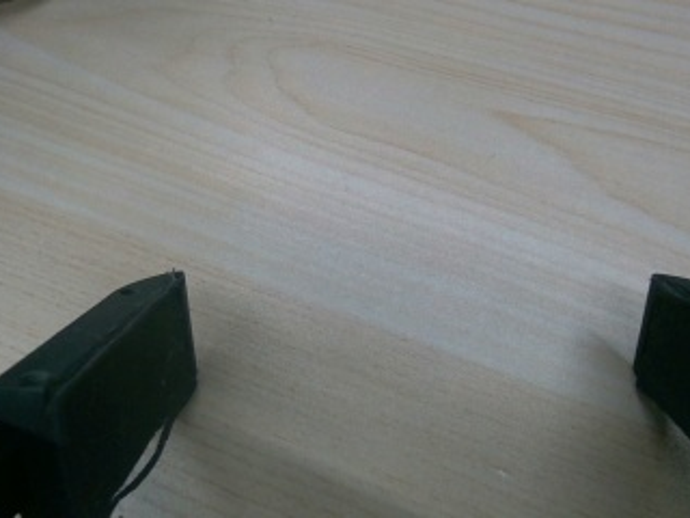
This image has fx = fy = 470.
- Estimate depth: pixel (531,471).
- approximately 0.088 m
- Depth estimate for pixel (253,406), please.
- approximately 0.096 m
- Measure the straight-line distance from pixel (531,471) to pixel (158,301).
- approximately 0.074 m
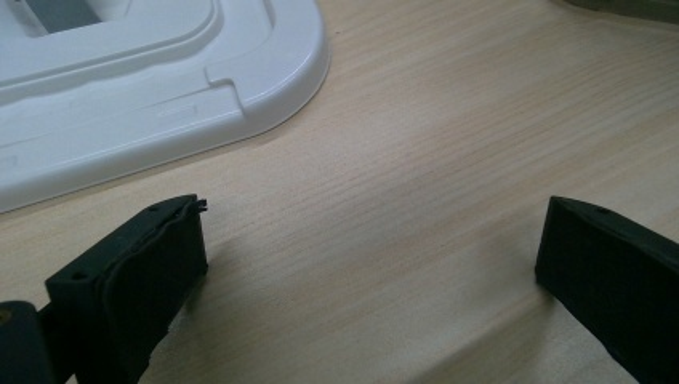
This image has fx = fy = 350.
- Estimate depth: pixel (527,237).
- approximately 0.100 m
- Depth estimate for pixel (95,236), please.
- approximately 0.100 m
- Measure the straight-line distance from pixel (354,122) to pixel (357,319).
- approximately 0.063 m
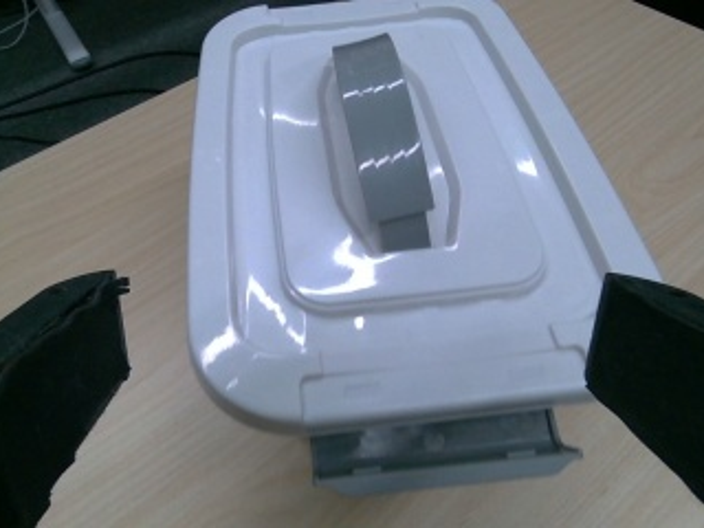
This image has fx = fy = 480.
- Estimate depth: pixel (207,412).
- approximately 0.276 m
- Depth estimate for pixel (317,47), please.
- approximately 0.268 m
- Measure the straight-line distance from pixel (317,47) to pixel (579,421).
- approximately 0.259 m
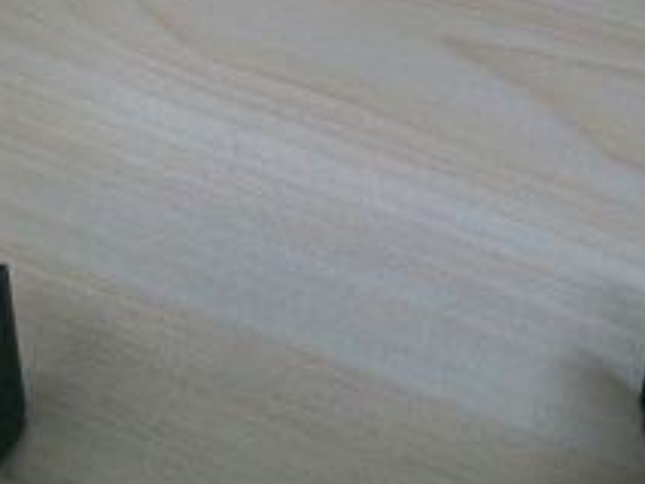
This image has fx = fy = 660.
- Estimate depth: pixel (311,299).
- approximately 0.106 m
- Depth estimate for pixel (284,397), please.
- approximately 0.099 m
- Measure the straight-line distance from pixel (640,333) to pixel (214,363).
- approximately 0.068 m
